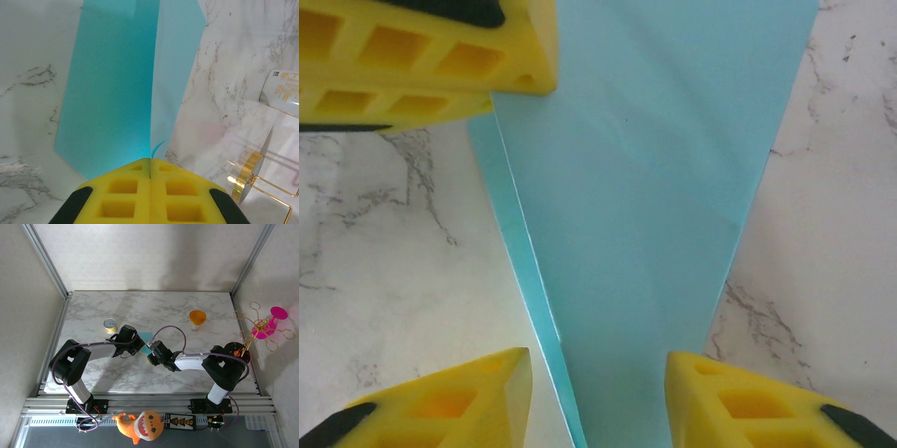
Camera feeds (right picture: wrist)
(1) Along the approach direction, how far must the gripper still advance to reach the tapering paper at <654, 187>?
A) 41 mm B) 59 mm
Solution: A
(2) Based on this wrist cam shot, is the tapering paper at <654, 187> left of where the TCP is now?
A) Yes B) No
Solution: B
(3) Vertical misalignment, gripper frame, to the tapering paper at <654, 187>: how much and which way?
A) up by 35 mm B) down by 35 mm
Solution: A
